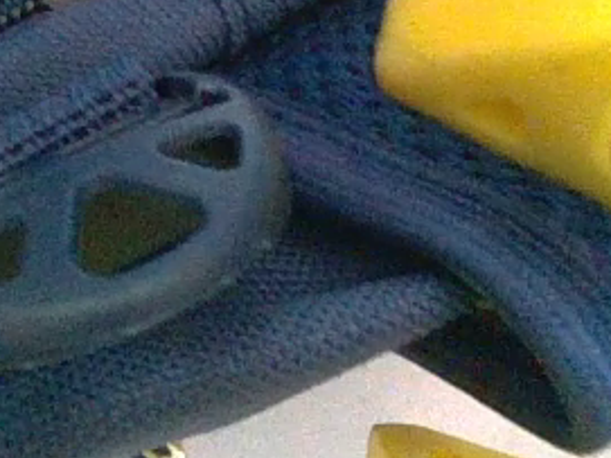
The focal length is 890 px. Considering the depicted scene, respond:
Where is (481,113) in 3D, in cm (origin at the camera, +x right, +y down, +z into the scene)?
(1.4, -0.9, 7.3)

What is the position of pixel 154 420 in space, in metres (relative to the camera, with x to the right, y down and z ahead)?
(-0.011, 0.014, 0.064)

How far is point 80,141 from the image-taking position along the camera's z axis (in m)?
0.066

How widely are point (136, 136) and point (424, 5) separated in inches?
1.13

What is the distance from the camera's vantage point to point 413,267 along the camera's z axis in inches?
2.79

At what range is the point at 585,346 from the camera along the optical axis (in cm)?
6.6

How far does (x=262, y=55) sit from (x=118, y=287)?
3.2cm

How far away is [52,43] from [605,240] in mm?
47

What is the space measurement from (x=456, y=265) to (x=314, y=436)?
193 millimetres

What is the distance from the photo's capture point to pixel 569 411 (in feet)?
0.232

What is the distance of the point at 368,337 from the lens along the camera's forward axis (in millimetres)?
67

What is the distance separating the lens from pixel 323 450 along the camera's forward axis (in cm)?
25.2

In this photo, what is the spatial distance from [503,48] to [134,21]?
31 mm

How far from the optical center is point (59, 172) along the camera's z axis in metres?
0.063

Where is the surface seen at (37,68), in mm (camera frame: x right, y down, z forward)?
(-22, -13, 71)

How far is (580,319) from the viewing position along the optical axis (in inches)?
2.65

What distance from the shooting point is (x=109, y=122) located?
0.221 ft
